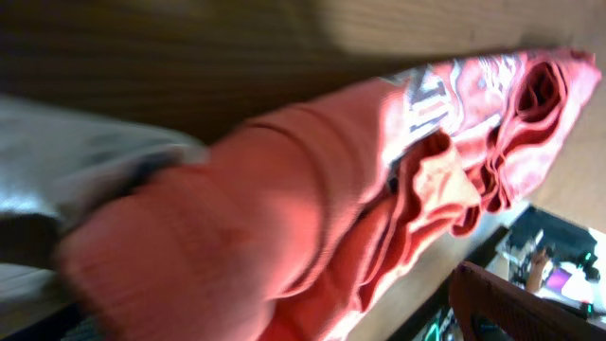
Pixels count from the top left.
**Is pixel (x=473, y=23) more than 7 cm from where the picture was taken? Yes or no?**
Yes.

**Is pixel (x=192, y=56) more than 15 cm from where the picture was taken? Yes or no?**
No.

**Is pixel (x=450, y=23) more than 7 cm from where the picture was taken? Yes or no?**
Yes.

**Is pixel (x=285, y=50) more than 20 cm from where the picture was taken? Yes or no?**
No.

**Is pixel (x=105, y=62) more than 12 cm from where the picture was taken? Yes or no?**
No.

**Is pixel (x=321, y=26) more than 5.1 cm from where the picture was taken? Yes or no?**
Yes.

